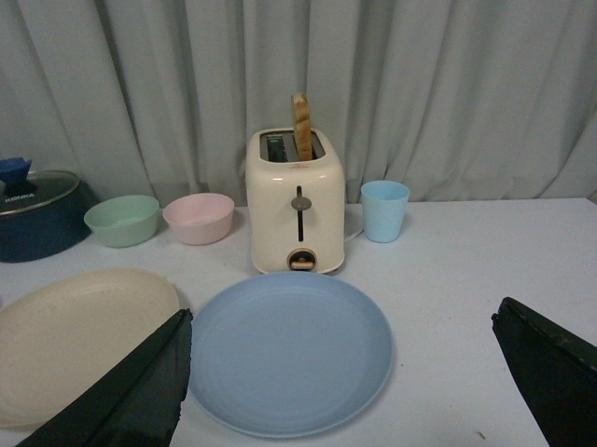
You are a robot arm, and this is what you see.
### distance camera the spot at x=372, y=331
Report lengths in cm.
approx. 42.3 cm

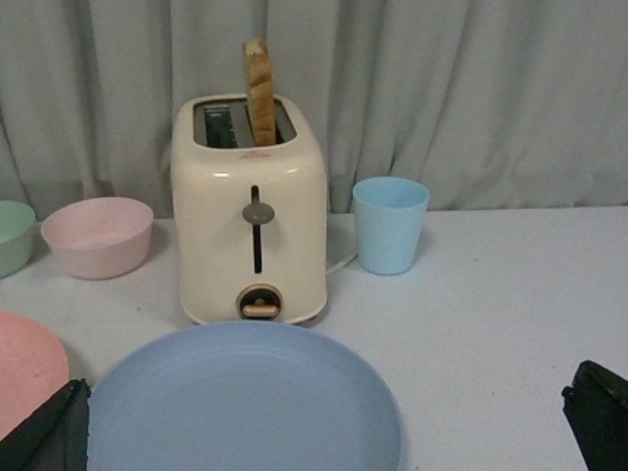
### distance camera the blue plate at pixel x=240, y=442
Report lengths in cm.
approx. 41.1 cm

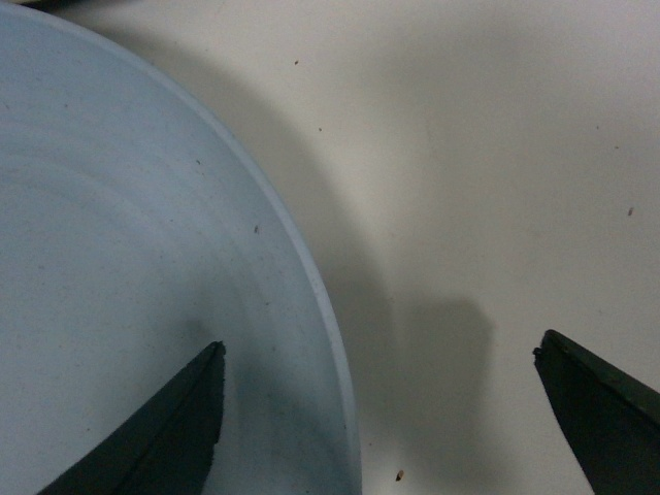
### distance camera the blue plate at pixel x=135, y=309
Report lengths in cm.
approx. 10.6 cm

